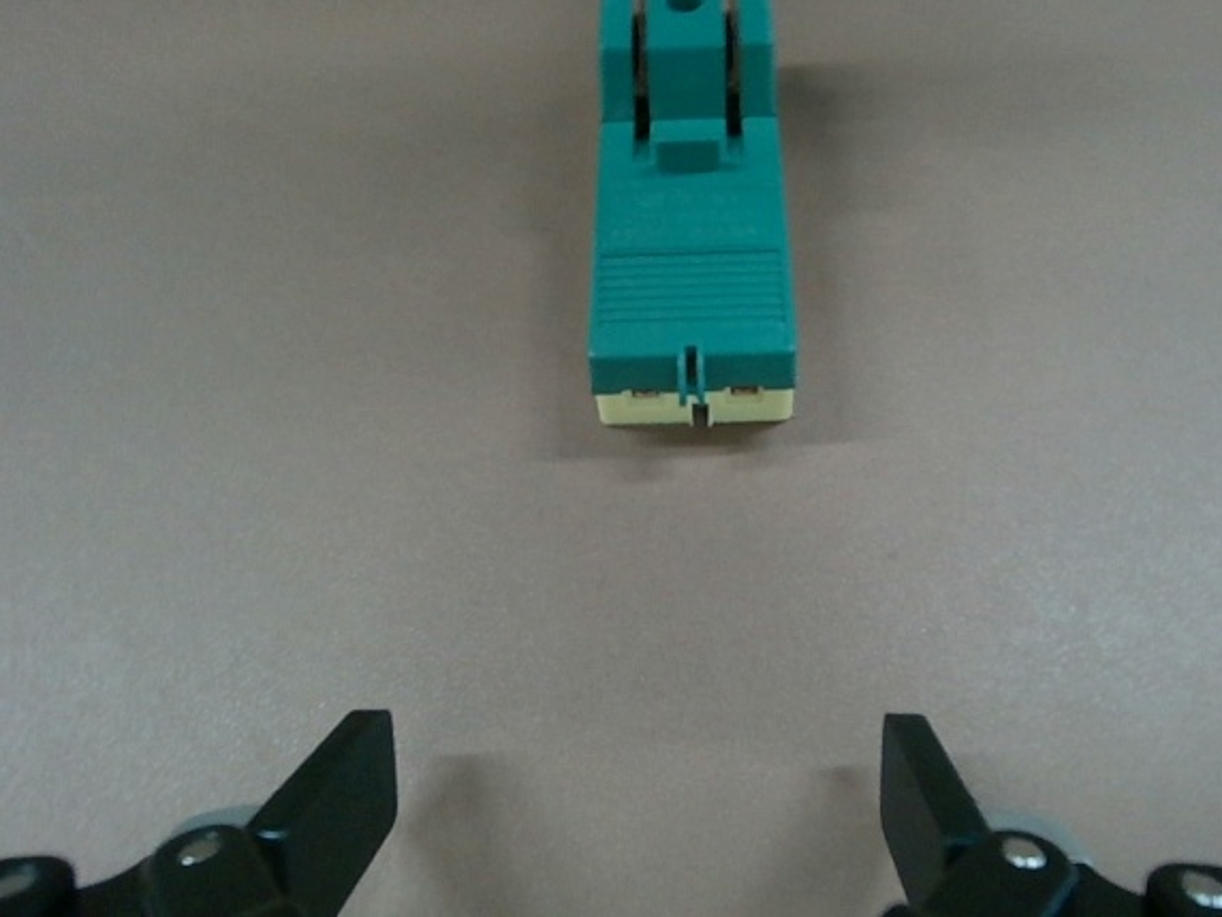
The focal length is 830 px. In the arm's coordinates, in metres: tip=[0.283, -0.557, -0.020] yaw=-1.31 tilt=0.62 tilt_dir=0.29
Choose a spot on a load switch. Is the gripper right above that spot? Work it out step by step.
Load switch: at (691, 246)
Spot straight below the gripper: (638, 760)
Offset right in the image: about 0.014 m
Offset up in the image: about 0.098 m
Image right, in the arm's axes = (cos(yaw), sin(yaw)) = (cos(-1.31), sin(-1.31)) = (0.258, -0.966)
Image up, in the arm's axes = (-sin(yaw), cos(yaw)) = (0.966, 0.258)
Move = offset right * image right + offset up * image up = 0.014 * (0.258, -0.966) + 0.098 * (0.966, 0.258) = (0.098, 0.012) m
Target = tip + move = (0.283, -0.557) + (0.098, 0.012) = (0.381, -0.545) m
Length of the move = sqrt(0.098^2 + 0.012^2) = 0.099 m
Lined up (within 0.02 m)? 0.099 >= 0.02, so no
